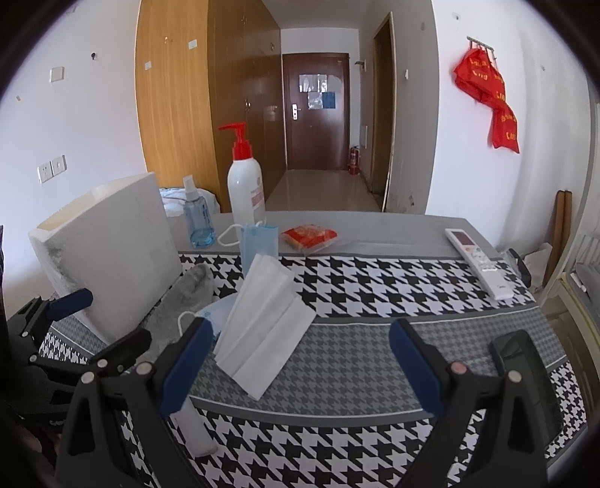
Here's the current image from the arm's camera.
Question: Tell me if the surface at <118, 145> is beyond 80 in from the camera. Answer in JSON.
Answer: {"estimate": false}

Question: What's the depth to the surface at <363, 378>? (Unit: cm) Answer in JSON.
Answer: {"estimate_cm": 18.4}

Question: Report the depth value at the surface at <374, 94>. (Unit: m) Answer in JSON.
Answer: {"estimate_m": 2.011}

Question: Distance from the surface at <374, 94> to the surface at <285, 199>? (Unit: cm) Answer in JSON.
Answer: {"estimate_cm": 162.1}

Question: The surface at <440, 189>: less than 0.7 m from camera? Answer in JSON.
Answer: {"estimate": false}

